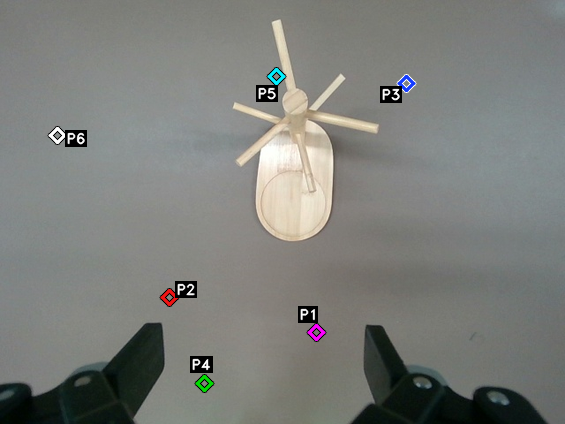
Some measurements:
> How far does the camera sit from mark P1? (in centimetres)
about 65.5 centimeters
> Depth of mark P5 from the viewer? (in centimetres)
about 61.1 centimeters
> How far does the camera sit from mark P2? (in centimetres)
about 66.1 centimeters
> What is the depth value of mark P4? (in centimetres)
about 67.6 centimeters
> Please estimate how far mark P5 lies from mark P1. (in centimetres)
about 48.0 centimeters
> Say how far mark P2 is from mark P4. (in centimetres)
about 18.7 centimeters
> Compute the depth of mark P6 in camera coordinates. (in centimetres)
about 63.6 centimeters
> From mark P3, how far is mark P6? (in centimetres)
about 65.1 centimeters
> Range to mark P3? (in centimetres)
about 60.2 centimeters
